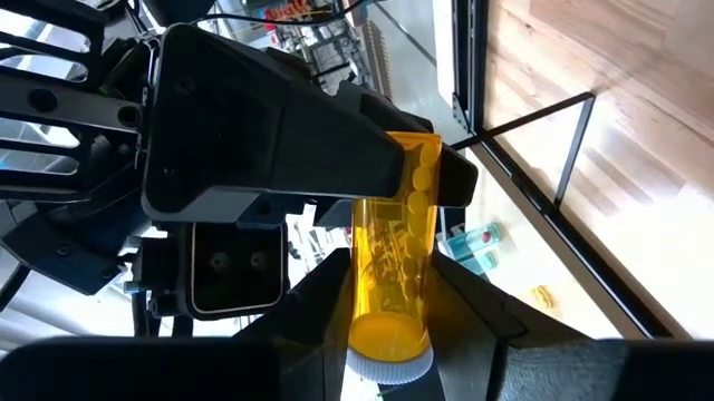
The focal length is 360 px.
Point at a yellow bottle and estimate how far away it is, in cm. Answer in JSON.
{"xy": [391, 355], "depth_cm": 9.6}
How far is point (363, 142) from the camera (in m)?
0.095
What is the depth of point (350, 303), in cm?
8.9
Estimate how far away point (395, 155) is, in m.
0.097
